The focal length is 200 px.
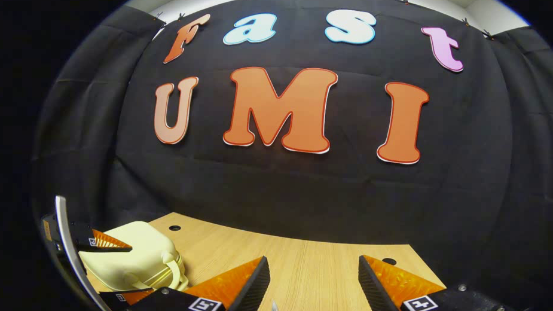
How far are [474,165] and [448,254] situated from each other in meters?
0.461

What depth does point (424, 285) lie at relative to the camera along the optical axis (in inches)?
2.35

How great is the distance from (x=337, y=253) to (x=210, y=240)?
453mm

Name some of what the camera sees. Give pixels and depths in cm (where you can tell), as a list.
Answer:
- table (321, 289): 37.1 cm
- black cloth wall (309, 192): 60.3 cm
- suitcase (130, 255)

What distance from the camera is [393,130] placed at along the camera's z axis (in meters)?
0.503

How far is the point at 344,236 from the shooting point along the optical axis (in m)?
0.603

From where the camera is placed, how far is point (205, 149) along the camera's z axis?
669mm

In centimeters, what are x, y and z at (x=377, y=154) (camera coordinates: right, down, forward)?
(30.5, -1.1, 52.8)

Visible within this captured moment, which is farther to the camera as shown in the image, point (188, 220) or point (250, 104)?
point (188, 220)

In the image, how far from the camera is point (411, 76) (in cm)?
46.0

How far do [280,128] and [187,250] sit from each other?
548mm

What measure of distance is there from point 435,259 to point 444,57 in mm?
942

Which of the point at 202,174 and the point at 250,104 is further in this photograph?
the point at 202,174

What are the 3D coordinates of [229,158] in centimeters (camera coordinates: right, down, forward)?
(-16.2, 1.0, 65.0)

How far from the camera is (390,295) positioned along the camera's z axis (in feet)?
0.205

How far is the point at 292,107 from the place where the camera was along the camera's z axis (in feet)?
1.869

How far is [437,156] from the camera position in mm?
466
